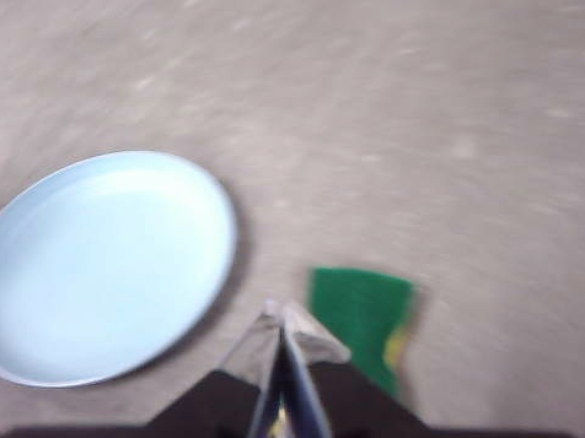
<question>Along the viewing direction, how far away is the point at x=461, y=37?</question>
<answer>54.2 centimetres.</answer>
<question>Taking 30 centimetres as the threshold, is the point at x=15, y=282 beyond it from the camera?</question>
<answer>Yes.</answer>
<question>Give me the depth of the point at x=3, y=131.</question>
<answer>54.6 centimetres.</answer>
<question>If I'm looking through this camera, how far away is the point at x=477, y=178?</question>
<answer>43.7 centimetres.</answer>
